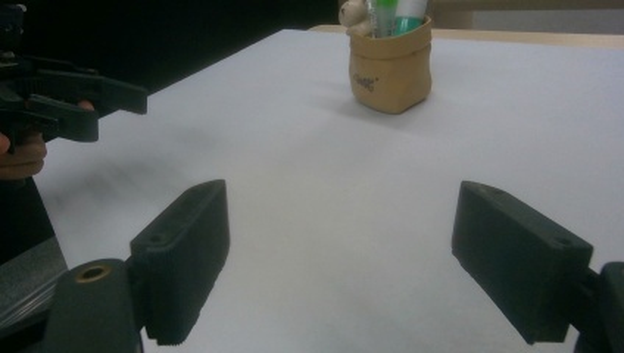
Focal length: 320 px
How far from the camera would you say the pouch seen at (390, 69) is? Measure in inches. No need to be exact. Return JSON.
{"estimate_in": 11}

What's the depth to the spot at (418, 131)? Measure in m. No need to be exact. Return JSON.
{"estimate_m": 0.29}

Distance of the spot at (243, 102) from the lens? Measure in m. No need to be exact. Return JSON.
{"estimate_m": 0.42}

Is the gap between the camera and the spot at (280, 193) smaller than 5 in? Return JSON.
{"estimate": false}

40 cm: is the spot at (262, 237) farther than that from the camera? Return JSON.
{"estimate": false}

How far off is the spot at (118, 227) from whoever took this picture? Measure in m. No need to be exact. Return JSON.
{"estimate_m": 0.28}

